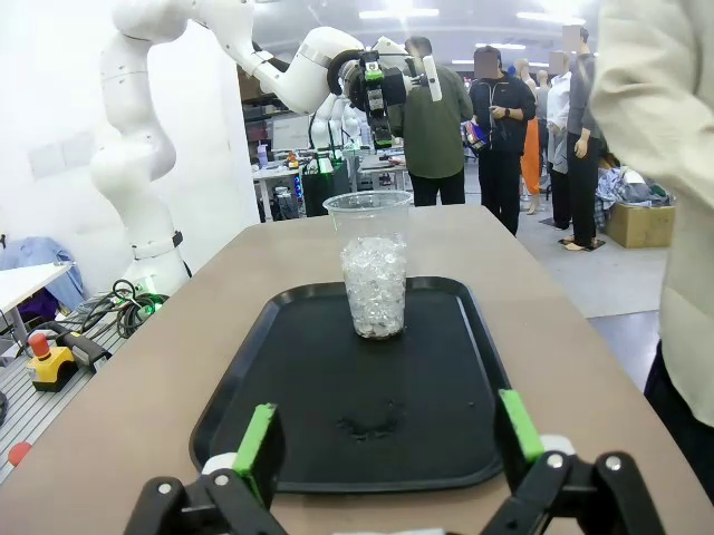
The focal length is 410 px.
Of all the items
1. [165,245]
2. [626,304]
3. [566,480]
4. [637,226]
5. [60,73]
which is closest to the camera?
[566,480]

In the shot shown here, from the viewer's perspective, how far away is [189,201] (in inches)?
74.18

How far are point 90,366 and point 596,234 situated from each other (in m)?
3.63

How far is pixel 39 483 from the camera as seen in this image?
249 mm

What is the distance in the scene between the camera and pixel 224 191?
6.124 ft

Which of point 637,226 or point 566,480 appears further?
point 637,226

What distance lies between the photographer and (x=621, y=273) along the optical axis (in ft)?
7.72

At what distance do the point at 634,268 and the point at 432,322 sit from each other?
2758mm

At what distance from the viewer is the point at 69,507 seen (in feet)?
0.75

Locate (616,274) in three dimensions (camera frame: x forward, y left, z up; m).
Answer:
(2.350, -1.808, 0.039)

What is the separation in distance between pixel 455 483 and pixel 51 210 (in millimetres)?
2641

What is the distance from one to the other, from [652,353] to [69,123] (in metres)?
3.28

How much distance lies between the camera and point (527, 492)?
77mm

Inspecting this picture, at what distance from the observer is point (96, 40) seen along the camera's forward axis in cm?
158.5

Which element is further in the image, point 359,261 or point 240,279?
point 240,279

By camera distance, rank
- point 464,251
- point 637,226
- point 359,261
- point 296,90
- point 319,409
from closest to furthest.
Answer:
point 319,409 → point 359,261 → point 464,251 → point 296,90 → point 637,226

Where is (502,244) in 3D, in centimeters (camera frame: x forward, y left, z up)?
(61.0, -24.1, 5.7)

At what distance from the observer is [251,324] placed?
0.49 m

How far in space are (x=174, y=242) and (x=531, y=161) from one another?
3857mm

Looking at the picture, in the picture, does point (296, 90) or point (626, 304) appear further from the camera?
point (626, 304)

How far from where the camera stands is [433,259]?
597 millimetres

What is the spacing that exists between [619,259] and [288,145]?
3180 millimetres

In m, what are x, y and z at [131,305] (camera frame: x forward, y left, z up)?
(0.783, 0.465, -0.054)
